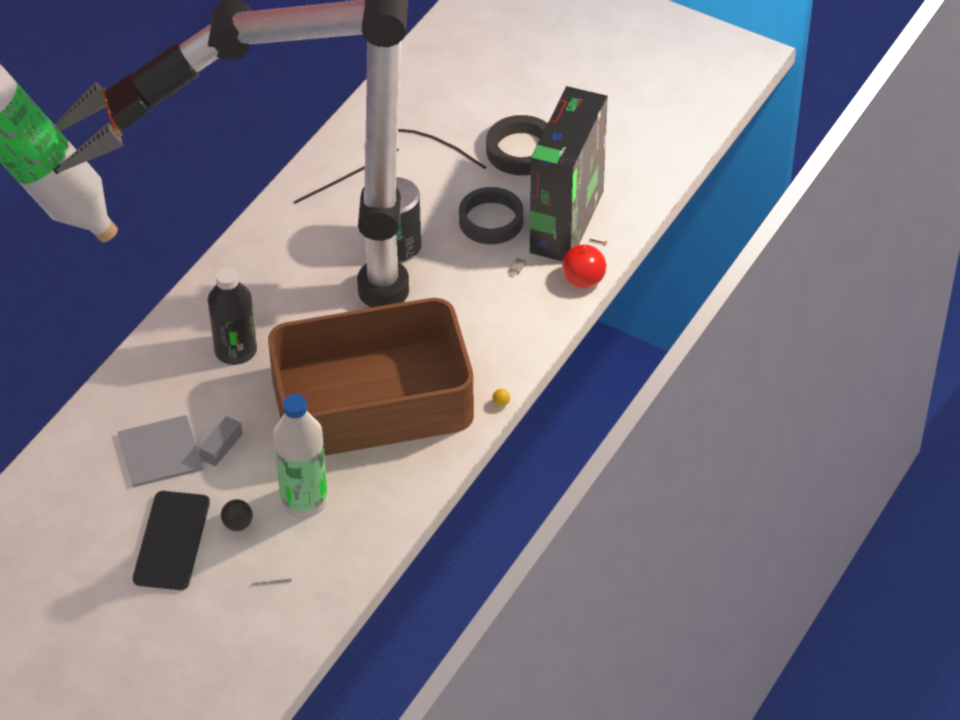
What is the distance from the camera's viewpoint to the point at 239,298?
3432mm

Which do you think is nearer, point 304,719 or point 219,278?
point 219,278

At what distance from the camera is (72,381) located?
4584 millimetres

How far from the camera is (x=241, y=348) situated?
11.450ft

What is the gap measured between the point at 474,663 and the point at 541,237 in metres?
1.071

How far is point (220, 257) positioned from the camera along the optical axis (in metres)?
3.649

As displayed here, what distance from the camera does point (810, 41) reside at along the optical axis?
16.996ft

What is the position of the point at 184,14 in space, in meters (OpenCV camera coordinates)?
(-0.619, -0.724, 5.249)

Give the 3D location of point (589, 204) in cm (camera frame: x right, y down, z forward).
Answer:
(16.0, -22.7, 365.6)

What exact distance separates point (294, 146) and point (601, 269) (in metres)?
1.544

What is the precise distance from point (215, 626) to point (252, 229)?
710mm

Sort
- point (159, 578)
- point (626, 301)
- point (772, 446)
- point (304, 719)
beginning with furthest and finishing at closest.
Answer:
point (626, 301) > point (304, 719) > point (772, 446) > point (159, 578)

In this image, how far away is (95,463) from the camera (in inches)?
133.76

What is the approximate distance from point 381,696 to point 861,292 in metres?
1.108

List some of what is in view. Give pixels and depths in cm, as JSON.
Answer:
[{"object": "block", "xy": [220, 441], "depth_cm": 338.9}]

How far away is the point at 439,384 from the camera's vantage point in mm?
3482

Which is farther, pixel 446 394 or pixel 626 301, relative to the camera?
pixel 626 301

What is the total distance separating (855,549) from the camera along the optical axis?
429.9cm
